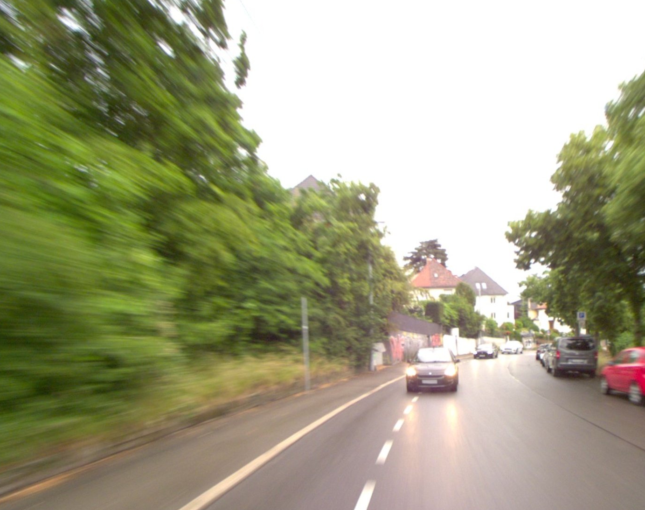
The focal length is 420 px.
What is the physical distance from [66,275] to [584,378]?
20.3 m

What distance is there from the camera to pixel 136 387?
7.15 metres

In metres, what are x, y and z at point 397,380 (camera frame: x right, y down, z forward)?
(3.23, 5.30, 17.42)

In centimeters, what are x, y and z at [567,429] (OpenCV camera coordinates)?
(467, 324, 692)

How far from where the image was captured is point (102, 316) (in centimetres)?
727

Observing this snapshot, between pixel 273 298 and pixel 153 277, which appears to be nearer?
pixel 153 277

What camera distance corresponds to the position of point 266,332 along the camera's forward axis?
15305 mm

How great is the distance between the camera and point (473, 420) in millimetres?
8265

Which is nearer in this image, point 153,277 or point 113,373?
point 113,373

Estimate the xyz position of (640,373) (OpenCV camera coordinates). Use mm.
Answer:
(7598, 2666, 8599)

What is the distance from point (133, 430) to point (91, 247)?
156 inches

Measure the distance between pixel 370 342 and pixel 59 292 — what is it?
50.4 ft

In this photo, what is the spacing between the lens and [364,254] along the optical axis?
64.9 ft

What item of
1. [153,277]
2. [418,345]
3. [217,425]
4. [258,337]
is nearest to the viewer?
[217,425]

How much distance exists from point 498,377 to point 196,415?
49.6 ft

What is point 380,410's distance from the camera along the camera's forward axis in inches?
400

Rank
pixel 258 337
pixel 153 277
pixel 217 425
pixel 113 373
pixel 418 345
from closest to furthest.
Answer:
pixel 113 373 → pixel 217 425 → pixel 153 277 → pixel 258 337 → pixel 418 345

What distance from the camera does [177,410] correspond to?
301 inches

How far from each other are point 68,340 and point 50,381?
0.69m

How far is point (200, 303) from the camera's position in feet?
40.3

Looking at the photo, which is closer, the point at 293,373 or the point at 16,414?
the point at 16,414

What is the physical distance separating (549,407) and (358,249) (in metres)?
11.4

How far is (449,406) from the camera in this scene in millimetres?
10427
